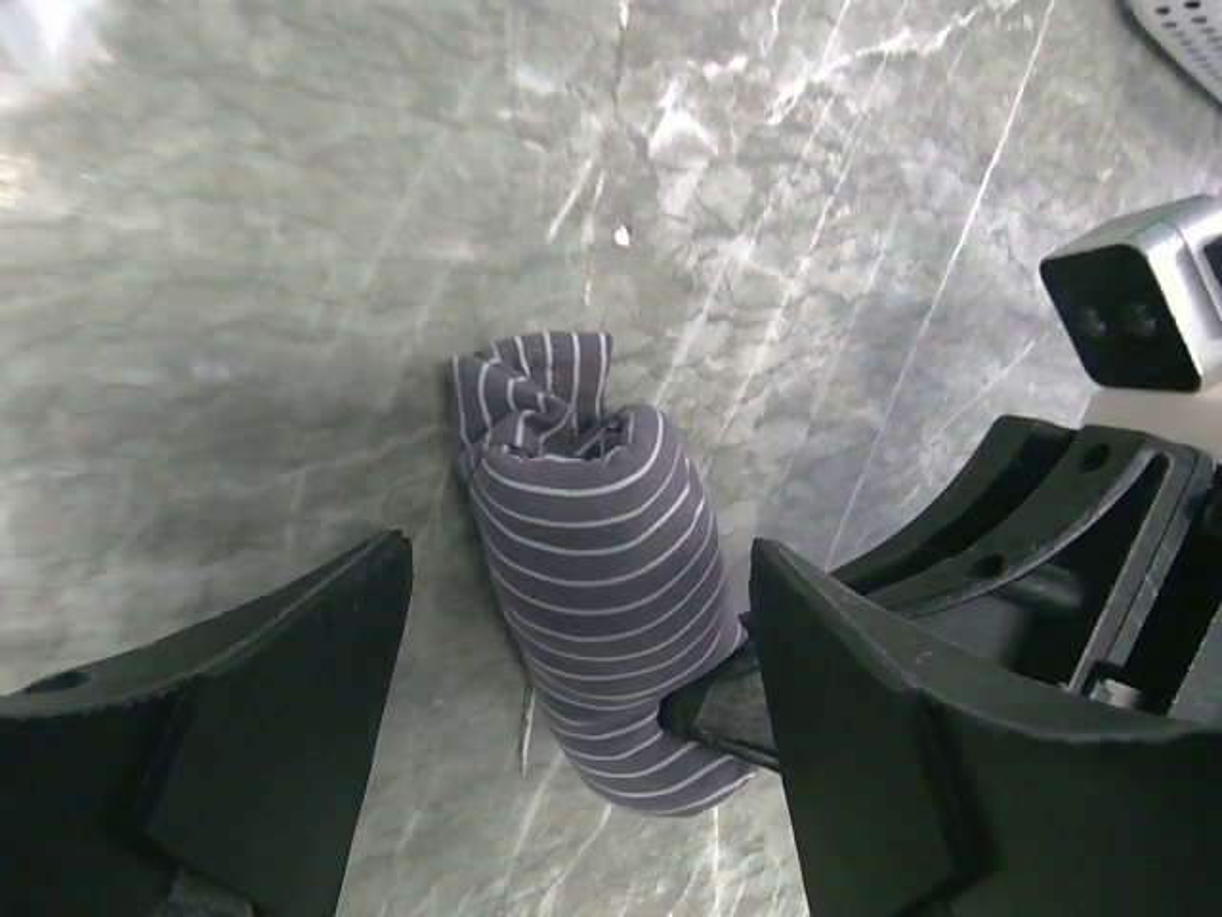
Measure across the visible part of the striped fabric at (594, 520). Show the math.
Actual span: about 12.3 cm
Edge pixels: (541, 335), (680, 814)
Span in the image = sqrt((680 - 541)^2 + (814 - 335)^2) = 499 px
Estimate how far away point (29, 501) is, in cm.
13.1
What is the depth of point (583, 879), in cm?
22.7
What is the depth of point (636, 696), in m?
0.174
